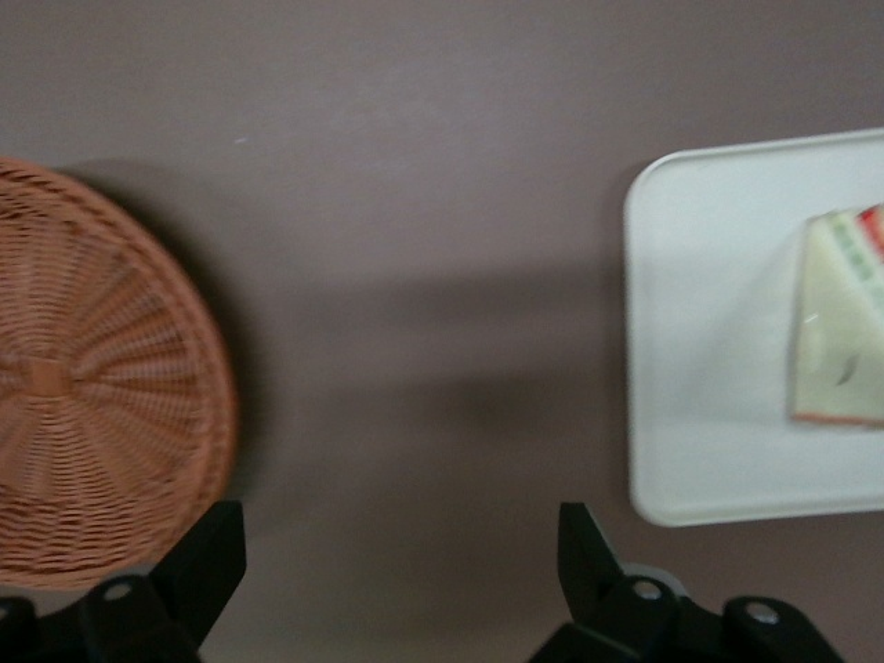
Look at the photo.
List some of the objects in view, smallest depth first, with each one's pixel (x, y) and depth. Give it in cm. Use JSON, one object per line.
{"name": "white rectangular tray", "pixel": [713, 236], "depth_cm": 34.7}
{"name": "round wicker basket", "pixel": [118, 409], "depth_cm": 37.8}

